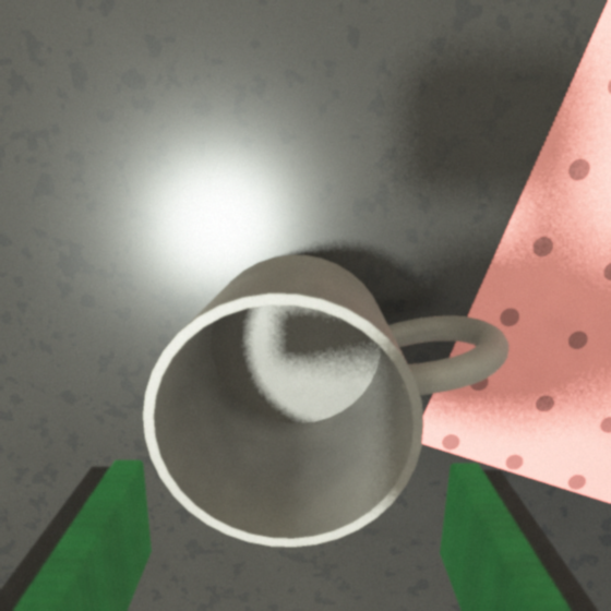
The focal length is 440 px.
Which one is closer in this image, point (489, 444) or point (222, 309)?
point (222, 309)

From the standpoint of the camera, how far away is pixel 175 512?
0.758ft

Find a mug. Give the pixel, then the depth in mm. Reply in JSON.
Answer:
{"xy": [299, 403], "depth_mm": 209}

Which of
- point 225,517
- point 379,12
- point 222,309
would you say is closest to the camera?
point 222,309

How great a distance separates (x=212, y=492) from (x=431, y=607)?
0.171 m

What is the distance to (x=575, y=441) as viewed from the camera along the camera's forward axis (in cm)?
21.3

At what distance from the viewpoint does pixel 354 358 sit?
20.2 centimetres

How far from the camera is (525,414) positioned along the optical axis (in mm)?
210

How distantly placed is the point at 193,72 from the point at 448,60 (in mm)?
102

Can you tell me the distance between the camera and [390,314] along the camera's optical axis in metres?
0.201

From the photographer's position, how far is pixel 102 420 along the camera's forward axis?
0.219 meters

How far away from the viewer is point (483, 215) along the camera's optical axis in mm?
188

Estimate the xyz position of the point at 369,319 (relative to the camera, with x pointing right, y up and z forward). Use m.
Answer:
(0.018, -0.004, 0.127)

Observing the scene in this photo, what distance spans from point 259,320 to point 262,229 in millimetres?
40

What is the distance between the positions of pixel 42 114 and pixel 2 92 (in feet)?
0.057

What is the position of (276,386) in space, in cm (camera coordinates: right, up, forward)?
(-1.4, -3.8, 20.7)

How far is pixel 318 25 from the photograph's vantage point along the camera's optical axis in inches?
6.78

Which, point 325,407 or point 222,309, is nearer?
point 222,309
